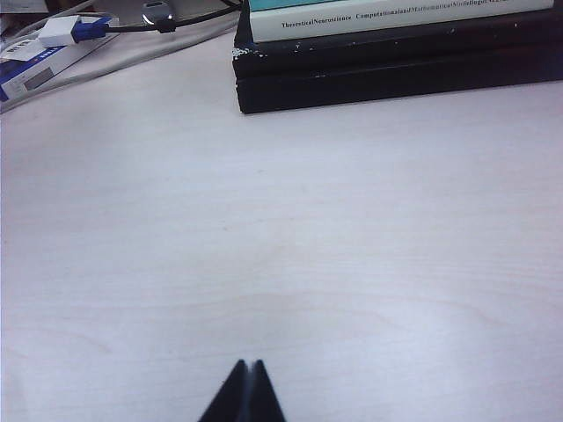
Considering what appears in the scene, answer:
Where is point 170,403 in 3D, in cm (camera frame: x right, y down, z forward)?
(-5.5, 9.2, 19.1)

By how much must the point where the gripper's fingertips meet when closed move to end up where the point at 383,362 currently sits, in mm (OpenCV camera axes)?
(55, 36, 95)

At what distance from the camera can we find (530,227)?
0.23 metres

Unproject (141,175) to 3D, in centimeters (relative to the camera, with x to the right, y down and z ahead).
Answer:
(-11.7, -2.8, 32.2)

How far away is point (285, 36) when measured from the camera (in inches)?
13.65

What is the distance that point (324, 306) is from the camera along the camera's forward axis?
217 millimetres

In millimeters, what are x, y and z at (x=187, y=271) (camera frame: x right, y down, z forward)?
(-61, 38, 246)

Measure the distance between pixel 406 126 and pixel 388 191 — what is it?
0.08m

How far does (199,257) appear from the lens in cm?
25.3

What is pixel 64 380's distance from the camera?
0.21 meters

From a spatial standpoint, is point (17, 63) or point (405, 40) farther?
point (17, 63)

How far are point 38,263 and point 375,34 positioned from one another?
0.31 meters

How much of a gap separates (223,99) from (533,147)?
26.7 cm

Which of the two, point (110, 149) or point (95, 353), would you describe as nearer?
point (95, 353)

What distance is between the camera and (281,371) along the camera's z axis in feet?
0.64

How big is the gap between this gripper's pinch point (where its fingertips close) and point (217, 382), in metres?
0.11

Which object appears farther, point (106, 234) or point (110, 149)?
point (110, 149)

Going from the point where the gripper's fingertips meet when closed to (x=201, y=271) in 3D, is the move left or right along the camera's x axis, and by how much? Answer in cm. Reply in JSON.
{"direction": "left", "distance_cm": 4.3}

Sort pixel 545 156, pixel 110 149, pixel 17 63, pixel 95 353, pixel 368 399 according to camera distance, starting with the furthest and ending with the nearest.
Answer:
pixel 17 63 > pixel 110 149 > pixel 545 156 > pixel 95 353 > pixel 368 399

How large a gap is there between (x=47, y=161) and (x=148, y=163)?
99mm

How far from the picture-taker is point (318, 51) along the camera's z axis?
0.33 metres

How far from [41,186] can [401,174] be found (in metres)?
0.28

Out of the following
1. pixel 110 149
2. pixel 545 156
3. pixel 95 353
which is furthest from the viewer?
pixel 110 149

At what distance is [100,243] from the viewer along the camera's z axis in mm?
273

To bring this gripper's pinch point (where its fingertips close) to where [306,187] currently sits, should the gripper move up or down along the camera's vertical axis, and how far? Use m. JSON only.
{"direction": "up", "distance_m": 0.053}

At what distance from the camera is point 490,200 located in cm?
25.4
